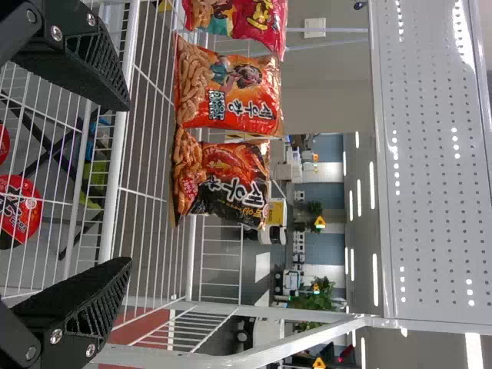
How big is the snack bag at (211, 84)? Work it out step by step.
Physical size ≈ 19.8 cm
Opposite edges: (174, 81), (279, 90)
Apparent size = √((279 − 174)² + (90 − 81)²) = 105 px
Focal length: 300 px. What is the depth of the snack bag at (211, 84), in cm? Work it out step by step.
Distance from the camera = focal length × physical size ÷ apparent size = 300 × 19.8 ÷ 105 = 56.6 cm
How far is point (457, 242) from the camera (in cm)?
49.4
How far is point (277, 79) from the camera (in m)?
0.59
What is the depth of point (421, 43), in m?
0.57
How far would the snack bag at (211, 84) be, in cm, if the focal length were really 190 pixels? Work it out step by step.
Distance from the camera = focal length × physical size ÷ apparent size = 190 × 19.8 ÷ 105 = 35.8 cm
